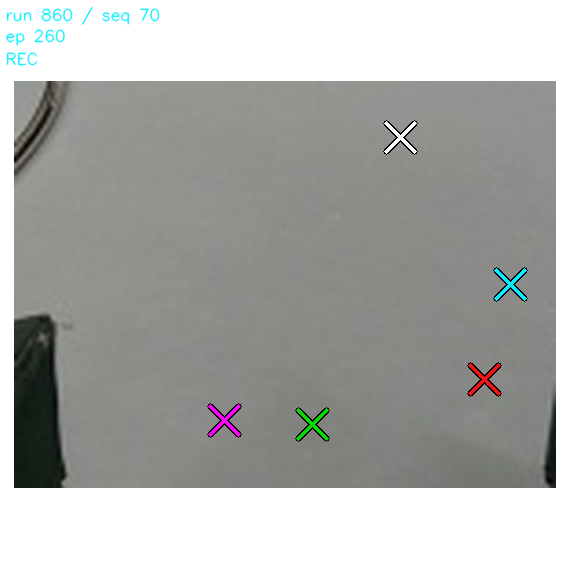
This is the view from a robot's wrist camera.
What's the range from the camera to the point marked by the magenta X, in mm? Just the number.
129
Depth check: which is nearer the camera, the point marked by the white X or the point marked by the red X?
point marked by the red X
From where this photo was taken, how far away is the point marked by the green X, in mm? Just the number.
128
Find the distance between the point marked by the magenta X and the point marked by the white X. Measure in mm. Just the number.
68
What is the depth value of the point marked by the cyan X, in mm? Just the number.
141
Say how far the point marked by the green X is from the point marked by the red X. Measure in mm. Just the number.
29
